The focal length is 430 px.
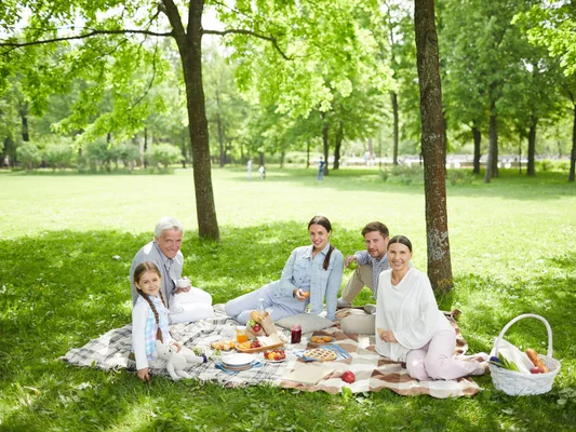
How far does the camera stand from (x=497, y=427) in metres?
4.00

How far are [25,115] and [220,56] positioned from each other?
27.9 metres

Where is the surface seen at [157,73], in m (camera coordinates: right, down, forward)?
(-3.92, -4.26, 13.08)

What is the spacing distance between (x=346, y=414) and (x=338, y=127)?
43242mm

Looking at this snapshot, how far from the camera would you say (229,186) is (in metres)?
31.3

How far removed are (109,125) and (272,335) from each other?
9.14 metres

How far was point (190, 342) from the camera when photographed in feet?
19.7

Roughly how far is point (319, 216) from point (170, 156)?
5035cm

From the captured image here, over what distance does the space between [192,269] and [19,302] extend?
333 cm

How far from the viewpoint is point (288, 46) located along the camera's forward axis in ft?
43.0

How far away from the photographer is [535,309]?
7035 millimetres

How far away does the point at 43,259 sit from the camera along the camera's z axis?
1053 centimetres

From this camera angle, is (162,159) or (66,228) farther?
(162,159)

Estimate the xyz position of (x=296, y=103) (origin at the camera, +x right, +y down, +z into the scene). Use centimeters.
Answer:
(28, -363, 1391)

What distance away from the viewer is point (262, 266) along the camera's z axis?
392 inches

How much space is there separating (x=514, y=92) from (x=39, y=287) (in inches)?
1136

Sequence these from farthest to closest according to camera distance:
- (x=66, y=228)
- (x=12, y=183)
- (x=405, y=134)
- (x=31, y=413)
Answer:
(x=405, y=134) > (x=12, y=183) > (x=66, y=228) > (x=31, y=413)

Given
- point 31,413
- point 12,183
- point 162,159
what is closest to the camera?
point 31,413

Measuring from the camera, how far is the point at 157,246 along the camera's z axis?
624 cm

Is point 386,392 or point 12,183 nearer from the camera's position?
point 386,392

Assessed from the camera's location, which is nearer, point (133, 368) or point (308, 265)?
point (133, 368)

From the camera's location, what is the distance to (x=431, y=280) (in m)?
7.62

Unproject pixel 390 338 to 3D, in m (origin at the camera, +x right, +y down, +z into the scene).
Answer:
(1.21, 1.44, 5.05)
